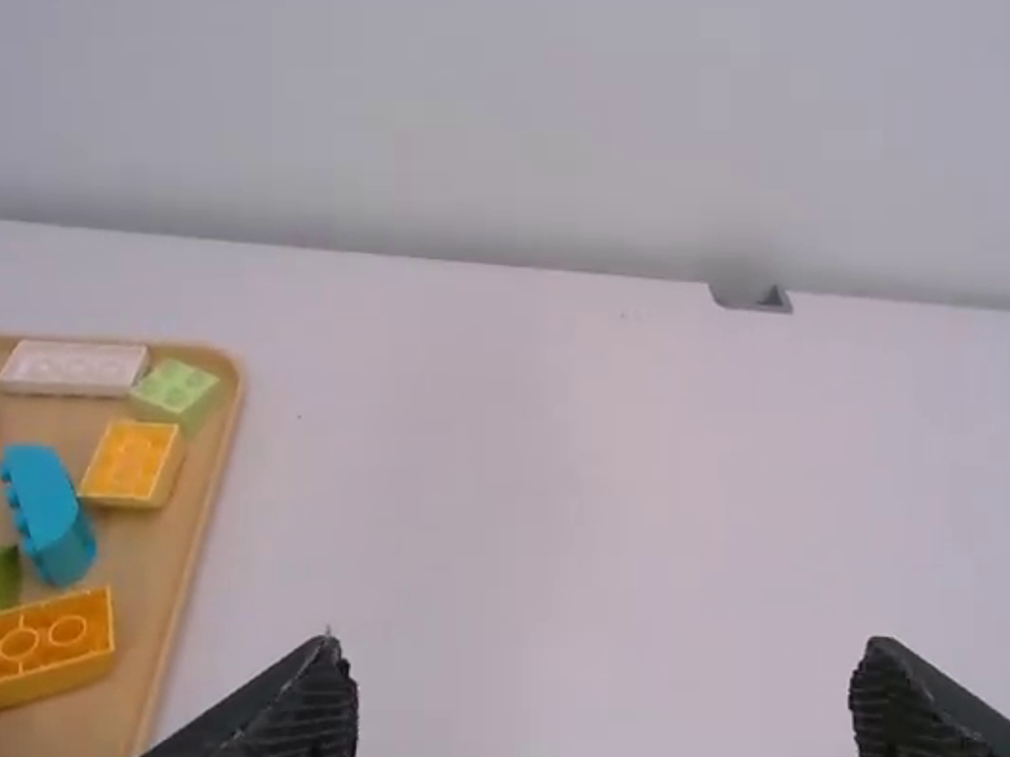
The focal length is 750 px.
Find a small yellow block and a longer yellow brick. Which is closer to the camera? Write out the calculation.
Small yellow block: pixel (132, 464), depth ≈ 35.4 cm
Longer yellow brick: pixel (40, 651), depth ≈ 29.0 cm
Comparison: 29.0 < 35.4
Closer to the camera: longer yellow brick
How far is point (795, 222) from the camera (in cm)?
59.6
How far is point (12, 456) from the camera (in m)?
0.332
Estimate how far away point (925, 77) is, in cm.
52.2
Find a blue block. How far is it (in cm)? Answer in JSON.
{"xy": [48, 513], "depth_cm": 31.6}
